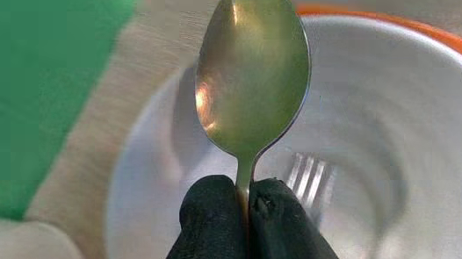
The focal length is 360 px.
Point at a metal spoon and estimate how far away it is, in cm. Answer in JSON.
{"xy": [253, 70], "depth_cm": 11.3}
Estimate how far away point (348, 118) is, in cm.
15.7
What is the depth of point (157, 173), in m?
0.17
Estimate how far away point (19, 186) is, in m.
0.25
